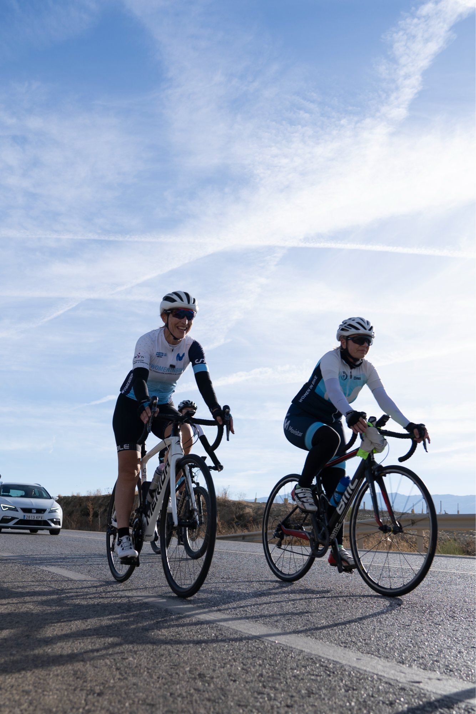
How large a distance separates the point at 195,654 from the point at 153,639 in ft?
1.08

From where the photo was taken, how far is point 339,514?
5.57 m

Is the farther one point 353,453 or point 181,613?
point 353,453

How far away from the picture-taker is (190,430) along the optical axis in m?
5.68

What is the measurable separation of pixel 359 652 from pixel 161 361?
3318 millimetres

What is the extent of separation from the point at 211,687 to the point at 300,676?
1.20ft

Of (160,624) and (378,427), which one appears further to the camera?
(378,427)

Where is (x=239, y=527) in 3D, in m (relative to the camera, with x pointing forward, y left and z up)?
(28.30, -0.07, -7.11)

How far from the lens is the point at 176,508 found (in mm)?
4926

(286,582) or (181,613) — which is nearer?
(181,613)

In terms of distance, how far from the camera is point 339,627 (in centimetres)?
357

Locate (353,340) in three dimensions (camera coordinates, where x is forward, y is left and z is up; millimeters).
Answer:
(6012, -1021, 147)

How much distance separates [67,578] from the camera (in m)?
5.75

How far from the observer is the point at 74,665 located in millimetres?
2732

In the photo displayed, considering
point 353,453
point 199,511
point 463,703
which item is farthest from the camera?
point 353,453

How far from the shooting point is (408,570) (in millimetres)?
4984

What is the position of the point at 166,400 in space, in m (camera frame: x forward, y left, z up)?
(6.16, 0.65, -0.39)

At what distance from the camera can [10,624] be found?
3566 mm

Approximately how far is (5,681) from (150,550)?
7264mm

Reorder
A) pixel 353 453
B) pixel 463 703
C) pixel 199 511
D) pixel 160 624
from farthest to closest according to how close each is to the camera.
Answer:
pixel 353 453
pixel 199 511
pixel 160 624
pixel 463 703

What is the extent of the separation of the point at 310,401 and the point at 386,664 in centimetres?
363

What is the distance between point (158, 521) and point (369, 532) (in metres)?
1.68

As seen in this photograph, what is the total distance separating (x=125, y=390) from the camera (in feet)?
19.5
